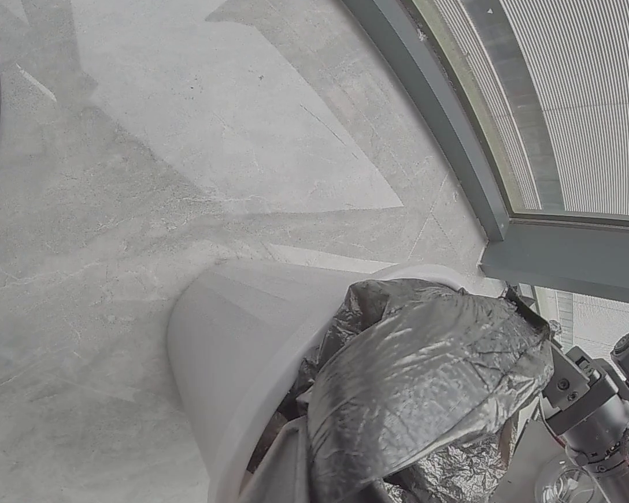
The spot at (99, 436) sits 0.25 m from the camera.
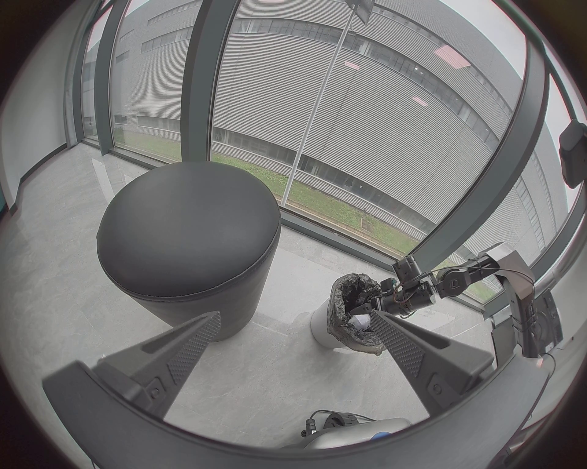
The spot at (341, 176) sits 0.72 m from the camera.
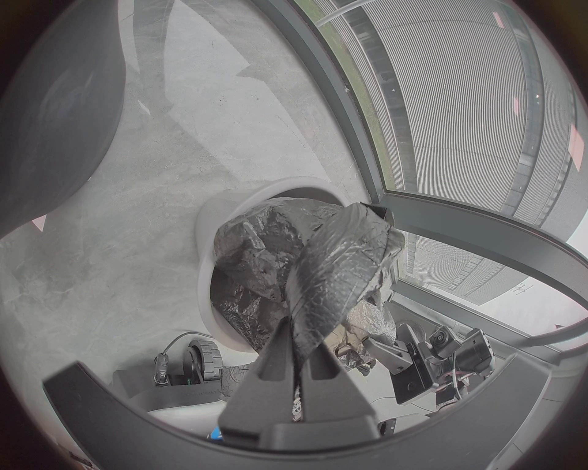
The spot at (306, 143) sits 0.41 m from the camera.
